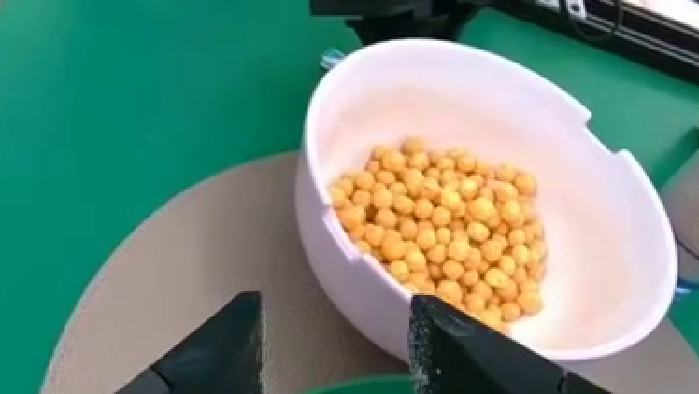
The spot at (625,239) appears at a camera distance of 32.2 cm.
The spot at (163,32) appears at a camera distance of 41.8 cm.
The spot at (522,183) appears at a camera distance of 36.5 cm.
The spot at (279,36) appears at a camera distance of 45.8 cm.
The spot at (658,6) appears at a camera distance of 70.9 cm.
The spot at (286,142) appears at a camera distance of 39.1 cm.
